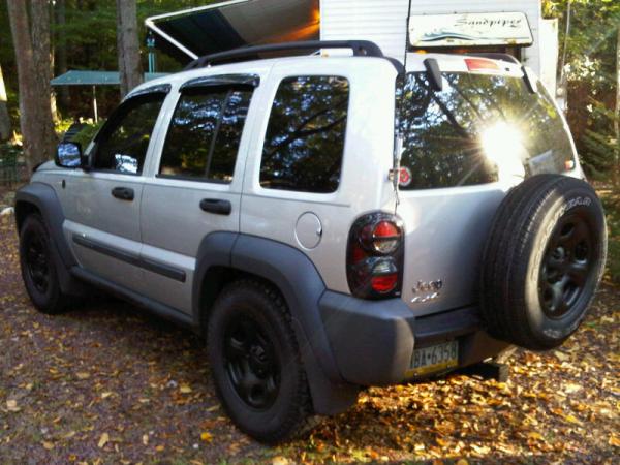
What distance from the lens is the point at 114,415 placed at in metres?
3.84

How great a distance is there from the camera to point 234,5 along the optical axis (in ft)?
39.5

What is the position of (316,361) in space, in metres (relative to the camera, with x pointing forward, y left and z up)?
(3.01, -0.03, -0.58)

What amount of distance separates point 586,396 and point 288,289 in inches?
85.3

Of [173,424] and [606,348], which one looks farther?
[606,348]

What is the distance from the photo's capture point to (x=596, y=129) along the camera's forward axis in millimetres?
14773

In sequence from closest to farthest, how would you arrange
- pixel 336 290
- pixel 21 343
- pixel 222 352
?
1. pixel 336 290
2. pixel 222 352
3. pixel 21 343

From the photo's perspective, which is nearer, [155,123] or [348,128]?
[348,128]

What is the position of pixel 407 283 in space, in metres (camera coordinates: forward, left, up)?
(2.88, -0.42, -0.22)

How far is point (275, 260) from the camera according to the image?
3113 millimetres

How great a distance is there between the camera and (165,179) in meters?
4.04

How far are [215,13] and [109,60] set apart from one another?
2385 centimetres

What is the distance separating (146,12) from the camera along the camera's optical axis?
23078mm

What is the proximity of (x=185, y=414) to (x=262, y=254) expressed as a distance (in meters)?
1.24

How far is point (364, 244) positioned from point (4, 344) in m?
3.48

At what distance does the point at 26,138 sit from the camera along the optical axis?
12617 mm

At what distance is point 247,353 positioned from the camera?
11.4ft

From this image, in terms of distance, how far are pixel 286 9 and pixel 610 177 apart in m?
8.35

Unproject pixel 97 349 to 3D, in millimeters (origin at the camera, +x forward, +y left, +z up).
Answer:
(4898, 1545, -853)

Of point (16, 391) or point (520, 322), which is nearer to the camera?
point (520, 322)

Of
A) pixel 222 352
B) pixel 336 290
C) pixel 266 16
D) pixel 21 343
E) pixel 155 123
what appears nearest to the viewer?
pixel 336 290

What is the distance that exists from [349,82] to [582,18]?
14.6 m

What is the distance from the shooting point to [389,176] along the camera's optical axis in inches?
112
